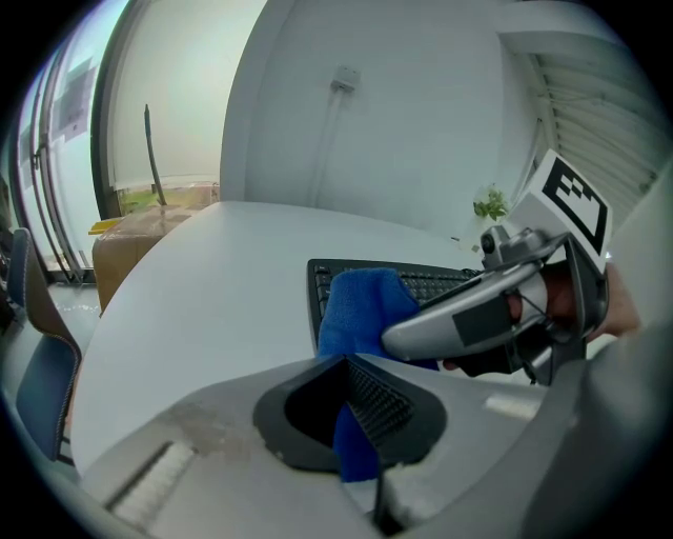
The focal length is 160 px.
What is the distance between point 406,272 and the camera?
231 millimetres

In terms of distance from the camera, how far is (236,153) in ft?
1.297

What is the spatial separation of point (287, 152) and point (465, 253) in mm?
827

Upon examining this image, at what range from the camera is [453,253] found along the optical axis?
51.6 cm

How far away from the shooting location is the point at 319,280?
17.0 centimetres

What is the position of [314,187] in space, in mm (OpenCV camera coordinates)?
(-100, -338, 584)

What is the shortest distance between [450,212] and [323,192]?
0.863 meters

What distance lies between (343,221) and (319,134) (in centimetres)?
36.0

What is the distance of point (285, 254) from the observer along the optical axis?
241mm

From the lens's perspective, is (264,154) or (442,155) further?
(442,155)

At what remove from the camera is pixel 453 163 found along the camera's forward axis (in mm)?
676

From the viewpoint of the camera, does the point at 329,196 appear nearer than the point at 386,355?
No

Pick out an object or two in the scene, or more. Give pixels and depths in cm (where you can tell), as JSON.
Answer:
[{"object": "keyboard", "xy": [422, 282], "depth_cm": 22.2}, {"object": "cloth", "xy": [363, 316]}]

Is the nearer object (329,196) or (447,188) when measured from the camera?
(329,196)

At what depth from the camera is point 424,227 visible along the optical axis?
35.60 inches

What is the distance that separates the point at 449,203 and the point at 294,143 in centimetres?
94.6

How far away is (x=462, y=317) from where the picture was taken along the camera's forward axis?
68 mm

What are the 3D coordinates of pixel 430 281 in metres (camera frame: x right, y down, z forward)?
(0.144, 0.015, 0.230)
